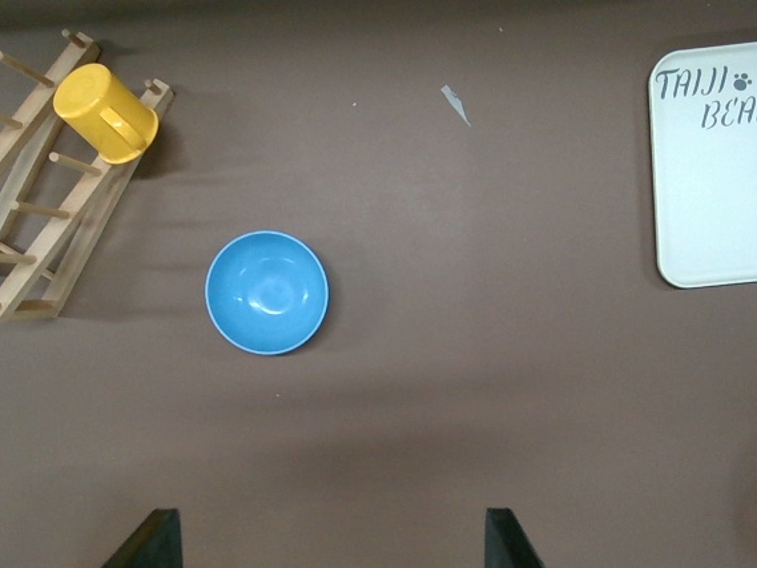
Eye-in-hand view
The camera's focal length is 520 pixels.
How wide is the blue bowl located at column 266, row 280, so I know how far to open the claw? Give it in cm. 13.7
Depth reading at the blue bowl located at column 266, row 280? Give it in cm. 59.8
